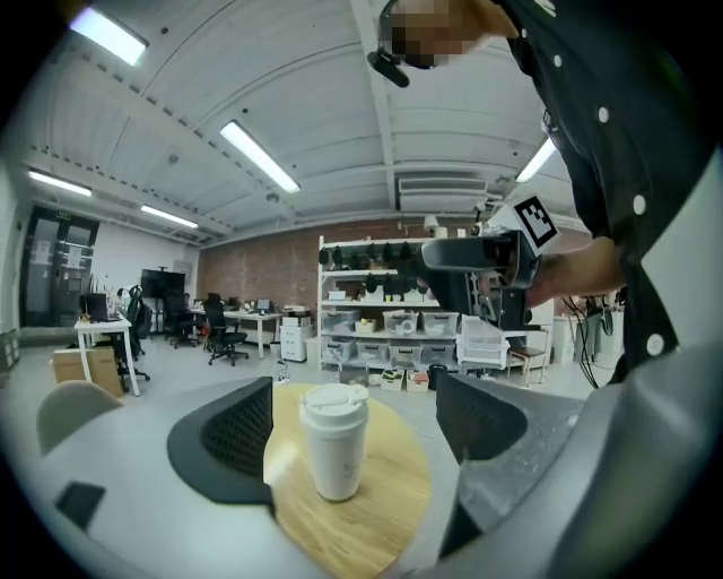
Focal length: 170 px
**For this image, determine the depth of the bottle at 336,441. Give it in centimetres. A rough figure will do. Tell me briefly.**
From where the picture was taken, the bottle at 336,441 is about 16 cm away.

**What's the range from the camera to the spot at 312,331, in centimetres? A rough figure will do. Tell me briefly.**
The spot at 312,331 is at a depth of 306 cm.

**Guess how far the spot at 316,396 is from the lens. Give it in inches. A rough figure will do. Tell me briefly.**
In this image, the depth of the spot at 316,396 is roughly 8 in.

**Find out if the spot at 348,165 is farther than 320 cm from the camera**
No.

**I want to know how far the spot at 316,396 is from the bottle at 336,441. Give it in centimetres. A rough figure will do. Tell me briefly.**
The Euclidean distance from the spot at 316,396 to the bottle at 336,441 measures 6 cm.

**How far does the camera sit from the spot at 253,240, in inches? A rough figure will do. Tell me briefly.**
In camera coordinates, the spot at 253,240 has a depth of 146 in.

